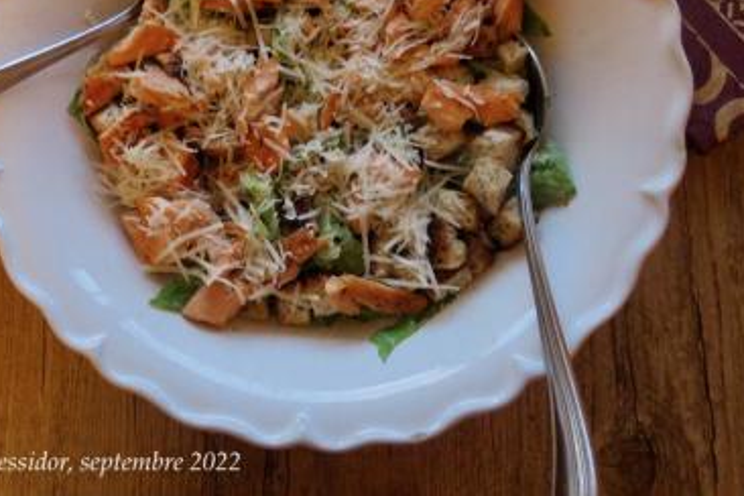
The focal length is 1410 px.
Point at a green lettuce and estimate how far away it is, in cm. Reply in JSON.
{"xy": [551, 177], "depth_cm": 64.3}
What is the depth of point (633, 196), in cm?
61.7
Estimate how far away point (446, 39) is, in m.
0.66
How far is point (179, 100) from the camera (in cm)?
65.5
